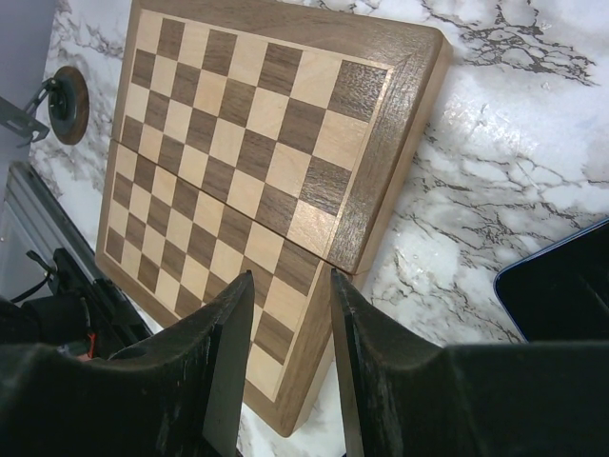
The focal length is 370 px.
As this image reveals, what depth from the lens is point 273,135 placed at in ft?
0.838

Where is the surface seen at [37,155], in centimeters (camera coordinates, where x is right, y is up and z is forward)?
(-38.5, 10.7, 52.8)

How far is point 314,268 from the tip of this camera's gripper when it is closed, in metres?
0.098

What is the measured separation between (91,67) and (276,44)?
297 millimetres

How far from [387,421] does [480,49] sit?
0.694 feet

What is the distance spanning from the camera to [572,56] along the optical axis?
180 mm

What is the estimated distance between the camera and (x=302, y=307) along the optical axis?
0.837 feet

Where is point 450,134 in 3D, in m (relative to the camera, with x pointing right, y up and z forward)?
(0.083, 0.055, 0.215)

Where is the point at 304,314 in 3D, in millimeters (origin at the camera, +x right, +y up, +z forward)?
(-1, -57, 254)

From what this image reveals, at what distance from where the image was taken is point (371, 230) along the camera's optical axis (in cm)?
22.4

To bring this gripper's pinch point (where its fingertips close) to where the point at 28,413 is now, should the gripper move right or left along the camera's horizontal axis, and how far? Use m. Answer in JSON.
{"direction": "left", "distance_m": 0.020}

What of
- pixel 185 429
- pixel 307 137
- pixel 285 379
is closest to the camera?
pixel 185 429

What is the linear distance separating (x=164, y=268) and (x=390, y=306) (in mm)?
209

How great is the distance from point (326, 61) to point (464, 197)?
0.116 meters

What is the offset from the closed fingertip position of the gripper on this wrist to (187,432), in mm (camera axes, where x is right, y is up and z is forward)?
(-16, -18, -81)

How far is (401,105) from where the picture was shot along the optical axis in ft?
0.672

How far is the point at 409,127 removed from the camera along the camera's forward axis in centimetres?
20.5

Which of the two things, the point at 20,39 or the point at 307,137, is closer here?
the point at 307,137

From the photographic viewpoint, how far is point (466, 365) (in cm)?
3.2

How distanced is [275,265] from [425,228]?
0.105 metres

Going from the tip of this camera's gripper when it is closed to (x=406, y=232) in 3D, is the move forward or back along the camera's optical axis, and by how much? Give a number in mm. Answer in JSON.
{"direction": "forward", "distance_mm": 86}

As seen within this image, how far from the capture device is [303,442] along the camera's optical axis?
0.298m

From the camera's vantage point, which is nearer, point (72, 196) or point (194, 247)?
point (194, 247)

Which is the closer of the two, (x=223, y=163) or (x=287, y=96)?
(x=287, y=96)

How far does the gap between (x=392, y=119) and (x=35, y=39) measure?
544 millimetres

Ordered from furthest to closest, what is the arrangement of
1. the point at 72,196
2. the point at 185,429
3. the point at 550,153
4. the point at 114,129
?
the point at 72,196 → the point at 114,129 → the point at 550,153 → the point at 185,429

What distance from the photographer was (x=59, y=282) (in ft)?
1.644
